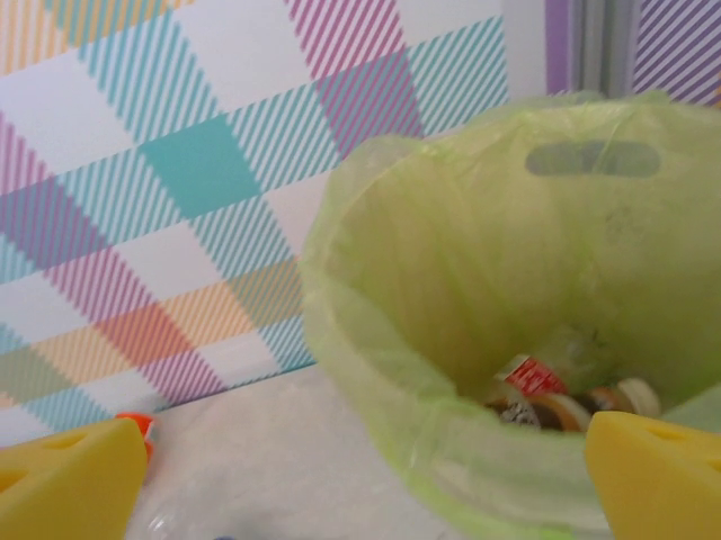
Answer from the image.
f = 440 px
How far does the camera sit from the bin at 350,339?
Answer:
About 8.1 inches
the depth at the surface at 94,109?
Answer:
About 15.2 inches
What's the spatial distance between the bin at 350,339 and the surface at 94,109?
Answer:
About 13.3 inches
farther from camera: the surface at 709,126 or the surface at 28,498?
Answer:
The surface at 709,126
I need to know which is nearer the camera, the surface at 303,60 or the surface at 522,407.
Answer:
The surface at 522,407
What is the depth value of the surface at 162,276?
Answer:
About 19.8 inches
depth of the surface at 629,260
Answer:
About 13.8 inches
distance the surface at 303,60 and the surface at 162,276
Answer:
About 11.2 inches
